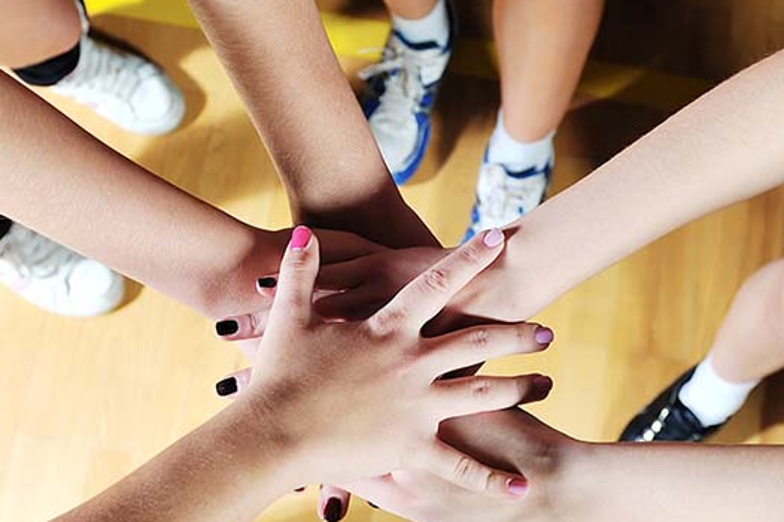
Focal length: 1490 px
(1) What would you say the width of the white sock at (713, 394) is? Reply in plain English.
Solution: I'd estimate 0.09 metres.
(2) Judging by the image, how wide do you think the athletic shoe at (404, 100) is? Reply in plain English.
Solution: It's about 0.10 metres across.
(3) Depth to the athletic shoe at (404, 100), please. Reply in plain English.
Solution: Its depth is about 2.13 metres.
